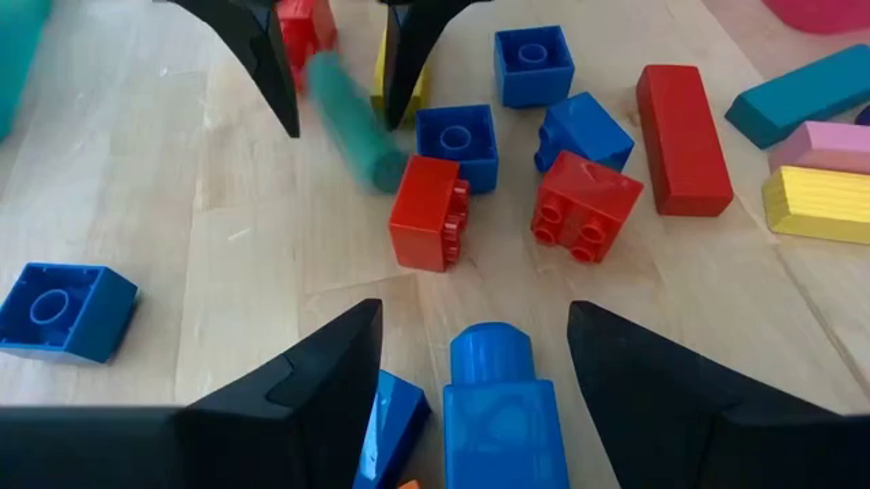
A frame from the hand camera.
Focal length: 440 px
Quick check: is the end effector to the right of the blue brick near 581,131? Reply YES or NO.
NO.
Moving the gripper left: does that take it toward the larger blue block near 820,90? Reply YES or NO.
NO.
